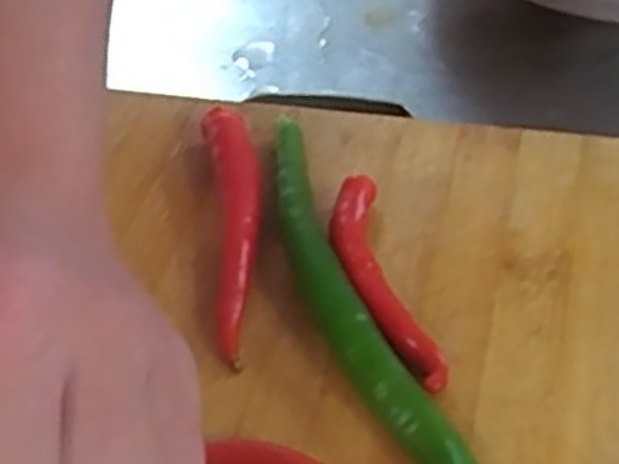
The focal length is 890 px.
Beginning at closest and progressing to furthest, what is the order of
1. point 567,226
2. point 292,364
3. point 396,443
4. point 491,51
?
point 396,443
point 292,364
point 567,226
point 491,51

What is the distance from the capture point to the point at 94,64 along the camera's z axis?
0.841 ft

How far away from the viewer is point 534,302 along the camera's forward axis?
23.9 cm

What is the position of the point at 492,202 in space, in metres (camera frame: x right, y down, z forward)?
(0.055, -0.009, 0.266)

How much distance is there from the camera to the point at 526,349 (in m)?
0.229

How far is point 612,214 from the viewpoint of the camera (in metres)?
0.259

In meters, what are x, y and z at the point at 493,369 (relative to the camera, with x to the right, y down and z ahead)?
(0.047, 0.035, 0.226)

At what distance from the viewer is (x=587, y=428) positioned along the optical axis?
0.211 metres

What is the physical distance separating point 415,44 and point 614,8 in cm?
8.0

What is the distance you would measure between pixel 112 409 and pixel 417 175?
0.144 m

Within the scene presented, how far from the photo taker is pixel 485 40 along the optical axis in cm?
37.9

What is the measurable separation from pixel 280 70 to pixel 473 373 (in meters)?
0.183

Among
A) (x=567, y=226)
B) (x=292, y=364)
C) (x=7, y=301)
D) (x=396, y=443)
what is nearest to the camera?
(x=7, y=301)

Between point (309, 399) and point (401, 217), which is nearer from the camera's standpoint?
point (309, 399)

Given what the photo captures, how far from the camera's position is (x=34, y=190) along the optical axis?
0.225 meters

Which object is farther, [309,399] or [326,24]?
[326,24]

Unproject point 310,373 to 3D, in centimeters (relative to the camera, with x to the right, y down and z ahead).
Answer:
(0.0, 3.7, 23.0)

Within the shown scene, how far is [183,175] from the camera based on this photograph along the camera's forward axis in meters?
0.289

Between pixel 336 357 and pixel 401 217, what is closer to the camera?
pixel 336 357

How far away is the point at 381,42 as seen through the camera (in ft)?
1.231

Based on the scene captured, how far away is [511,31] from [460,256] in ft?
0.541

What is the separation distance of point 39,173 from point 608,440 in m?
0.155

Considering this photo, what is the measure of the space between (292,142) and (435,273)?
2.60 inches
